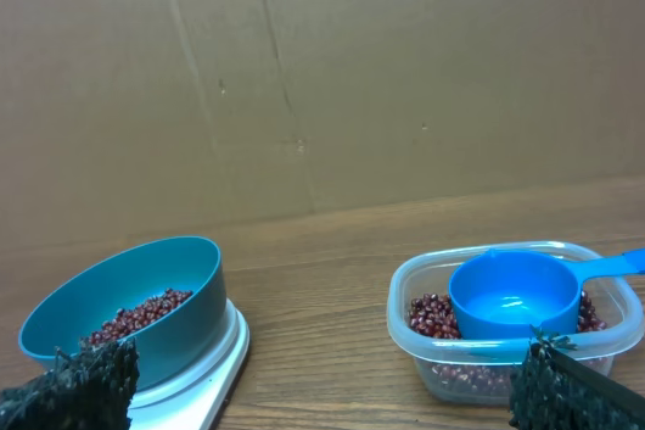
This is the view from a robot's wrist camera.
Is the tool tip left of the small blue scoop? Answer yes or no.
yes
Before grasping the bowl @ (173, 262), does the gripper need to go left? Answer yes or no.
yes
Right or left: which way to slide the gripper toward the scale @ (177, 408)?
The answer is left.
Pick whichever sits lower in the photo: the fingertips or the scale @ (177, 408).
In the photo, the scale @ (177, 408) appears lower than the fingertips.
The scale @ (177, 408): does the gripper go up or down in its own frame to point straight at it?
Move the gripper down.
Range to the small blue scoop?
Close to 321 mm.
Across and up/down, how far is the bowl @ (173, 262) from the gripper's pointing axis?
You'd move 170 mm left and 146 mm down.
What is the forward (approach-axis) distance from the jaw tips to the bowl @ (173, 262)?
288 mm in the pointing direction.
